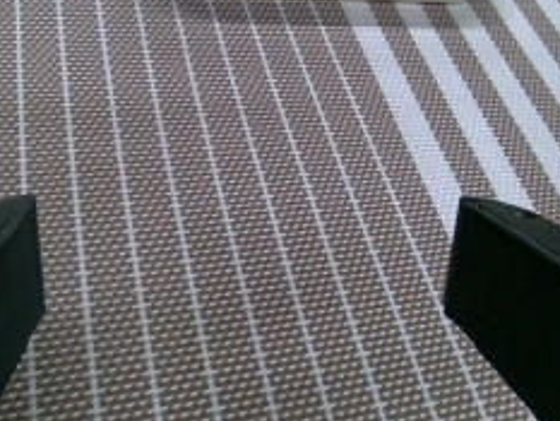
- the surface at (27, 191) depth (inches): 4.9
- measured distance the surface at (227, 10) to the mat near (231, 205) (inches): 3.0
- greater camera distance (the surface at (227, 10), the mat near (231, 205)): surface at (227, 10)
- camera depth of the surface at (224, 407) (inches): 4.6
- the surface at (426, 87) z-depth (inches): 7.3
